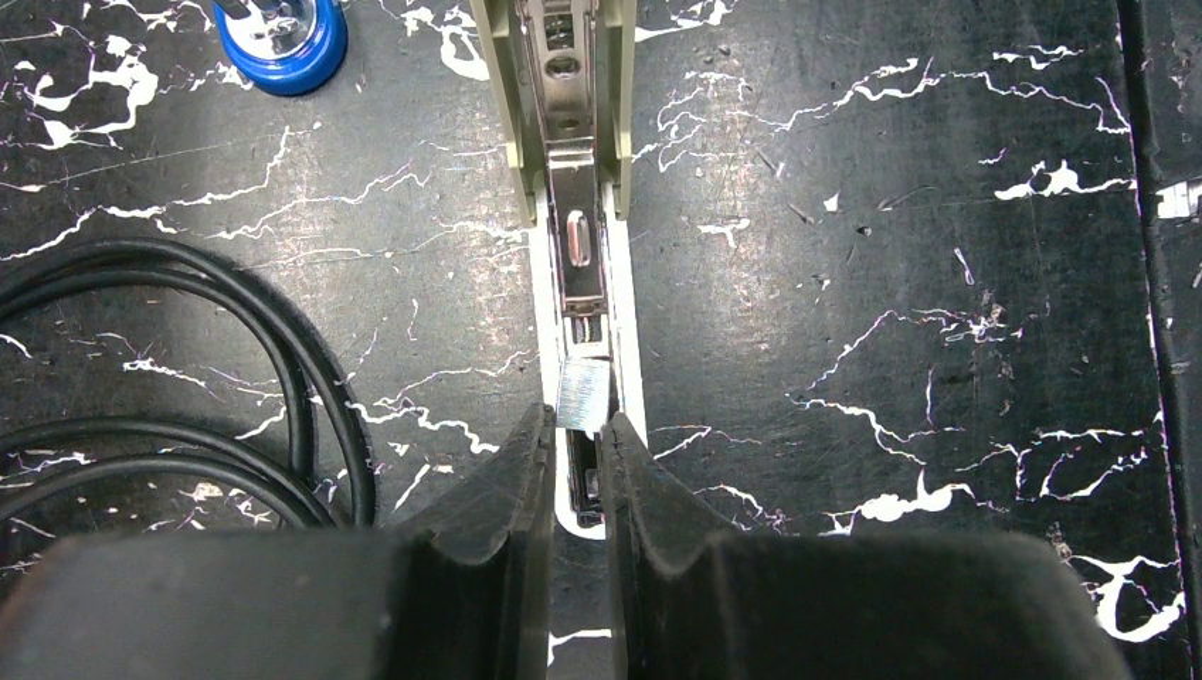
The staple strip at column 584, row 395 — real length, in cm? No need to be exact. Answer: 2 centimetres
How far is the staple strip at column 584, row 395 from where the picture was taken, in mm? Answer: 146 millimetres
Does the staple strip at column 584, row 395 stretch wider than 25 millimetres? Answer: no
